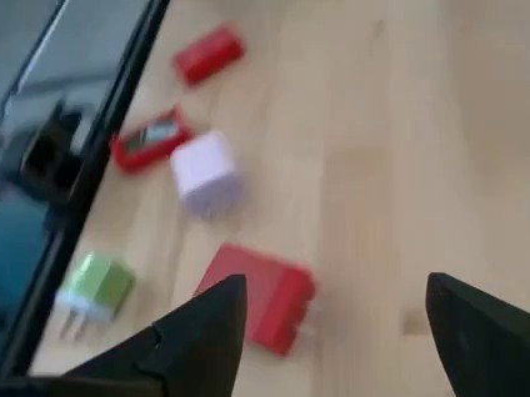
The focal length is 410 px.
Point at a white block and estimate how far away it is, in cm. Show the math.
Location: (203, 164)
Endpoints: (193, 138), (219, 214)
Span in the image = sqrt((219 - 193)**2 + (214 - 138)**2) = 80 px
True span ~ 5.6 cm
Distance = focal length * true span / span in the image = 410 * 5.6 / 80 = 28.7 cm
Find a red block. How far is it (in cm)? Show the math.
Location: (218, 49)
Endpoints: (179, 74), (238, 36)
Span in the image = sqrt((238 - 179)**2 + (74 - 36)**2) = 70 px
True span ~ 6.1 cm
Distance = focal length * true span / span in the image = 410 * 6.1 / 70 = 35.7 cm
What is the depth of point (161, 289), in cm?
26.3
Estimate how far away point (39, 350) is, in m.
0.265
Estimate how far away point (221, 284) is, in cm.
9.9
